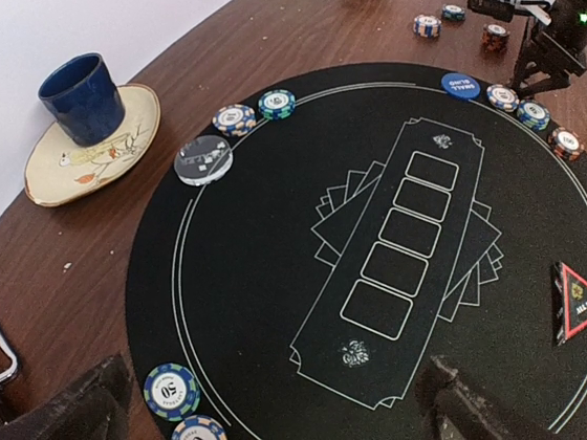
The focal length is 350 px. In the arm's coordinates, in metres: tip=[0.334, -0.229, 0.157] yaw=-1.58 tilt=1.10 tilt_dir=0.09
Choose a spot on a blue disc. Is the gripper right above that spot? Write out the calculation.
Blue disc: pixel (460, 86)
Going straight down, the gripper lands at: (313, 412)
Error right in the picture ≈ 0.195 m
Error up in the picture ≈ 0.310 m
Picture right, in the arm's axes = (cos(yaw), sin(yaw)) = (cos(-1.58), sin(-1.58)) = (-0.009, -1.000)
Picture up, in the arm's axes = (-sin(yaw), cos(yaw)) = (1.000, -0.009)
Move = error right × picture right + error up × picture up = 0.195 × (-0.009, -1.000) + 0.310 × (1.000, -0.009) = (0.308, -0.198) m
Goal = tip + move = (0.334, -0.229) + (0.308, -0.198) = (0.642, -0.427) m
Length of the move = √(0.308² + (-0.198)²) = 0.366 m
Lined up (within 0.02 m)? 0.366 ≥ 0.02, so no
